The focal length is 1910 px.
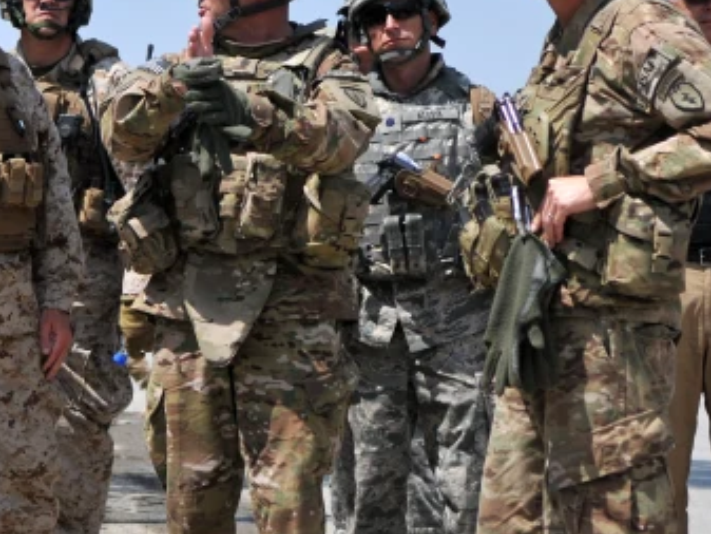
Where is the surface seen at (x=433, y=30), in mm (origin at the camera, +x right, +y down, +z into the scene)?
(288, -872, 7040)

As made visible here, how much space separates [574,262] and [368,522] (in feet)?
6.81

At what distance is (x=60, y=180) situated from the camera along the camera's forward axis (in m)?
6.04

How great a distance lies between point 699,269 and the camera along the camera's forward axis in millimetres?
6568

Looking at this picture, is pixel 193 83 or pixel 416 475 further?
pixel 416 475

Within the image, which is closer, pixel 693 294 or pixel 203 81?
pixel 203 81

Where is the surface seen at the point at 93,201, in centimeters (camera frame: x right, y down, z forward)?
(-93, -23, 678)

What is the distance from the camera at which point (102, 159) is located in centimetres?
690

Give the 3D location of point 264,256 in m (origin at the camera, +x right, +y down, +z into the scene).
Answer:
(-0.26, -0.03, 5.51)

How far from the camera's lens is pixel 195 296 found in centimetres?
548

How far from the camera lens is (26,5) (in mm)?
7012

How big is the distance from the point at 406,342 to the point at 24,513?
1.53 m

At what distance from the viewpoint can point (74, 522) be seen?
263 inches

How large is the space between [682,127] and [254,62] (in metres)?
1.55

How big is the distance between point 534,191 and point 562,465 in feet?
2.29

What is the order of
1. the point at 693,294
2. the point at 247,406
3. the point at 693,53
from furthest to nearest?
1. the point at 693,294
2. the point at 247,406
3. the point at 693,53

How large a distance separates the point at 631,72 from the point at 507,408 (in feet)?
2.94

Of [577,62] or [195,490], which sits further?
[195,490]

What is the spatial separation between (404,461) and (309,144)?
5.50 ft

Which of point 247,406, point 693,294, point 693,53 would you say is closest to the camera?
point 693,53

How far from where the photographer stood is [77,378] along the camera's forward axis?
6.76 metres

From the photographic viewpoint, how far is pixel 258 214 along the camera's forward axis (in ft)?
17.7

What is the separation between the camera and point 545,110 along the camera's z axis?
4759 millimetres
